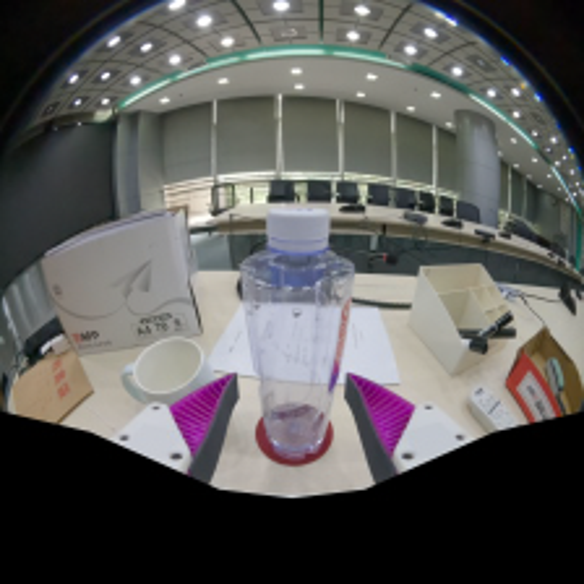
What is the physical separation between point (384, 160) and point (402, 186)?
0.806 m

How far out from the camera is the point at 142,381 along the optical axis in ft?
0.597

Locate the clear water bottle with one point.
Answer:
[293, 335]

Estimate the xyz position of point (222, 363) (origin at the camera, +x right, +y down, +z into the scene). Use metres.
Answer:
(-0.109, 0.113, 0.328)

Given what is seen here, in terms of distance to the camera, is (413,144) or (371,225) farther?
(413,144)

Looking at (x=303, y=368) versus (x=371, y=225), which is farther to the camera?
(x=371, y=225)

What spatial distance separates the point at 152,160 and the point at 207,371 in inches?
201.90

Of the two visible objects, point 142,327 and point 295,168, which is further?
point 295,168

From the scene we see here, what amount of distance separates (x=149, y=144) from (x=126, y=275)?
194.32 inches

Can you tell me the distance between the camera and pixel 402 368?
1.022 feet

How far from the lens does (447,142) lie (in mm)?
4054

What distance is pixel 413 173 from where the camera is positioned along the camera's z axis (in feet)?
15.016

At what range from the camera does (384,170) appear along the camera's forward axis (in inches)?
179.60

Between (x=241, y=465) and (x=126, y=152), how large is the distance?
492.1 centimetres

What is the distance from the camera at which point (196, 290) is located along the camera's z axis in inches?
21.43

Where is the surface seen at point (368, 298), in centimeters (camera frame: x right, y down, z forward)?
(17.3, 1.8, 50.4)

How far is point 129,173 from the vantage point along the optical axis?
3023 mm

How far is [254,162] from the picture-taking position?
428.8 centimetres
